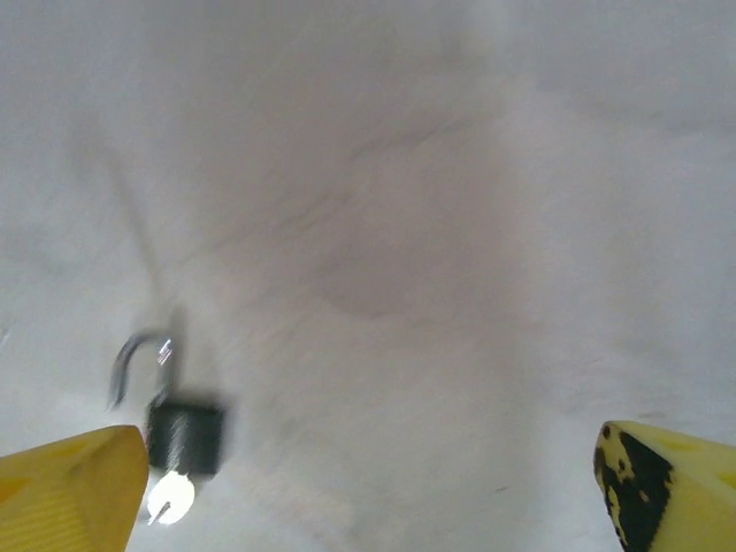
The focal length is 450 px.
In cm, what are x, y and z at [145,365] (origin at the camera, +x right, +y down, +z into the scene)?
(-9.4, 3.8, 19.5)

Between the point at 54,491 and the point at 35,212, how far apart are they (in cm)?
16.6

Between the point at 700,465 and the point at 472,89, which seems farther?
the point at 472,89

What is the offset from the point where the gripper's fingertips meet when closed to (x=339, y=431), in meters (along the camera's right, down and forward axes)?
(-0.012, 0.034, 0.108)

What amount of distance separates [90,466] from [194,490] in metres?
0.14

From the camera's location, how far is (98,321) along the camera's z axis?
0.19 metres

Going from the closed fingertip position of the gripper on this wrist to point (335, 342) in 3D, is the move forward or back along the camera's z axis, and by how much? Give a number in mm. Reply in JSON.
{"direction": "forward", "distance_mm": 108}

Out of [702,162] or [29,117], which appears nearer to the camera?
[29,117]

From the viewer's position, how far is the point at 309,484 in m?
0.20

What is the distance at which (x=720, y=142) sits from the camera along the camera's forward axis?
0.698 feet

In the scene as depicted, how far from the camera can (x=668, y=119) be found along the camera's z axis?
211 millimetres

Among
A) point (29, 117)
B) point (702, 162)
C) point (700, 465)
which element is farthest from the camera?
point (702, 162)

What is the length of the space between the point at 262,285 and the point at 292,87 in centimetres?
8.8

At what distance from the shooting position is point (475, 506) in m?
0.21

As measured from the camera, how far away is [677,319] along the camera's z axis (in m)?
0.21

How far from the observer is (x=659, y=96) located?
0.691 ft

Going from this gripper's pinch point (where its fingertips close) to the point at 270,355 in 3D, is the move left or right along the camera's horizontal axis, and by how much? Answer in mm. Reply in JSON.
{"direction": "left", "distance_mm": 42}

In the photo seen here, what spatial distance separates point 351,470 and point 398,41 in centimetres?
19.3

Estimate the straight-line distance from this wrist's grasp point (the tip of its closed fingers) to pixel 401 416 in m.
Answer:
0.12

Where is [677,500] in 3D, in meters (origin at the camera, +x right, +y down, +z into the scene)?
(0.050, 0.035, 0.070)

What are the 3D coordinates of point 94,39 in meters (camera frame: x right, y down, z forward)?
(-0.115, -0.102, 0.192)

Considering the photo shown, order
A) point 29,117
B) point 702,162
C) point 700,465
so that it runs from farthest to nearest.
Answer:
point 702,162 > point 29,117 > point 700,465

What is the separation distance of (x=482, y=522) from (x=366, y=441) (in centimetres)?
6.6

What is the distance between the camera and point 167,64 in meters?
0.20

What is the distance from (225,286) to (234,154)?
58mm

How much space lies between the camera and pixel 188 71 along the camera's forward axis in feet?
0.64
